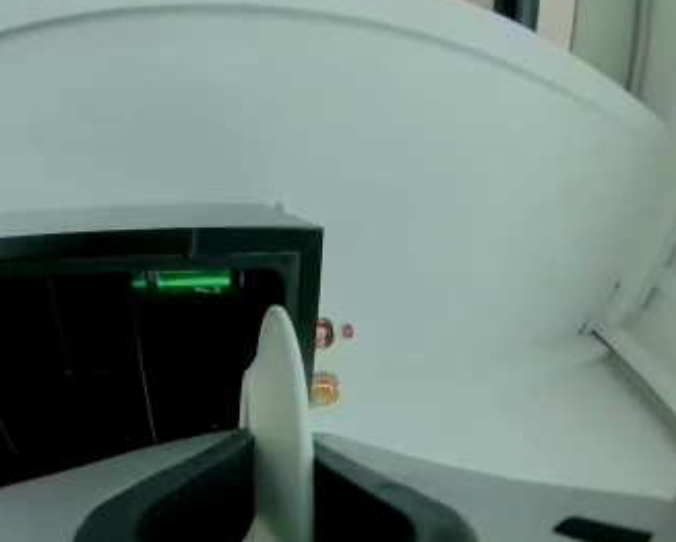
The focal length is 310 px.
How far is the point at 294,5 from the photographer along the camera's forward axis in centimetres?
41.9

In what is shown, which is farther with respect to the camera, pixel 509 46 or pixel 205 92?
pixel 509 46

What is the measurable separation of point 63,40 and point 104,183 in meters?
0.255

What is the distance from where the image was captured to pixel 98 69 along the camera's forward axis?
35.4 centimetres

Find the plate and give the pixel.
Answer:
(273,400)

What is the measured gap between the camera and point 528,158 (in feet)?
2.468

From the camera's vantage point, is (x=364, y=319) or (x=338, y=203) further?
(x=364, y=319)

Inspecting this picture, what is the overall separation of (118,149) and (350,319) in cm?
62.9

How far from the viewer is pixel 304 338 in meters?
0.285

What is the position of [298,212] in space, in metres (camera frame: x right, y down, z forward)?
(-0.074, -0.116, 0.604)

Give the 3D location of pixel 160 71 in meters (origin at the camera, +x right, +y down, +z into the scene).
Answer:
(-0.267, -0.327, 0.398)

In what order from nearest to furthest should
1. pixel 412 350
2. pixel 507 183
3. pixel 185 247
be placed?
pixel 185 247, pixel 507 183, pixel 412 350

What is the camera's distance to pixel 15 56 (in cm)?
27.9

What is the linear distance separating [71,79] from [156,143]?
18.3cm

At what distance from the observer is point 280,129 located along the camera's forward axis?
0.519 metres

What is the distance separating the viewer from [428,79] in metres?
0.569

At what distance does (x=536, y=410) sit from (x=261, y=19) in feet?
4.595

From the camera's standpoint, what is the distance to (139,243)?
0.208 meters
